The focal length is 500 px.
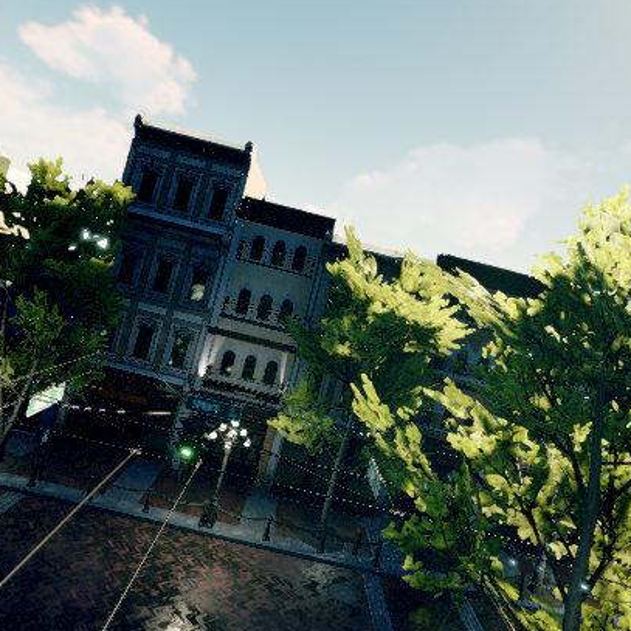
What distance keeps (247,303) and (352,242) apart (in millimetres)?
5685

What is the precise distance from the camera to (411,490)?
6.09 m

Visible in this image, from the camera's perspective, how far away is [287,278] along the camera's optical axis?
22.3 metres

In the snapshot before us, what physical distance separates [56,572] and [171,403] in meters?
8.64

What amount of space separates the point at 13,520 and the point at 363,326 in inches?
485

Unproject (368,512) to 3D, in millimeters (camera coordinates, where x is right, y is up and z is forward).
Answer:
(2287, -8270, 22158)

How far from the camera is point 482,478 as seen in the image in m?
22.9

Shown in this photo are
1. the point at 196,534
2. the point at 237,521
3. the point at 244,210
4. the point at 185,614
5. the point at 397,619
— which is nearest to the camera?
the point at 185,614

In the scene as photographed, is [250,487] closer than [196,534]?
No

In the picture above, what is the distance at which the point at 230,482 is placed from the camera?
73.3 ft

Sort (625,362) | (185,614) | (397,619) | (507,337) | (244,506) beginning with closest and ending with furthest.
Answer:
1. (507,337)
2. (625,362)
3. (185,614)
4. (397,619)
5. (244,506)

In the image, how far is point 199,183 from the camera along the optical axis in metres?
21.9

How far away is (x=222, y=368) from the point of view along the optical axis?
74.5ft

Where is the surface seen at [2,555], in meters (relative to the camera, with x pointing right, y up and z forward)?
(-8.52, -6.45, 14.49)

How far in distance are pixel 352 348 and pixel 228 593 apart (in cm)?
808

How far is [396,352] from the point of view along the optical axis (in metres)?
20.9

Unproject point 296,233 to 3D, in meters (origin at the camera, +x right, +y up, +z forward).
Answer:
(-0.82, 3.81, 22.21)

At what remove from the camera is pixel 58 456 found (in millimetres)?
20750

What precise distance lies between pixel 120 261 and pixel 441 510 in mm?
20455

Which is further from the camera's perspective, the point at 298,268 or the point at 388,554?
the point at 298,268

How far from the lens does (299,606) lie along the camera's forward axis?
15.5 m

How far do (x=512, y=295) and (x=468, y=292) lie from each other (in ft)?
58.7

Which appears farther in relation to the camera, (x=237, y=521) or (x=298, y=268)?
(x=298, y=268)
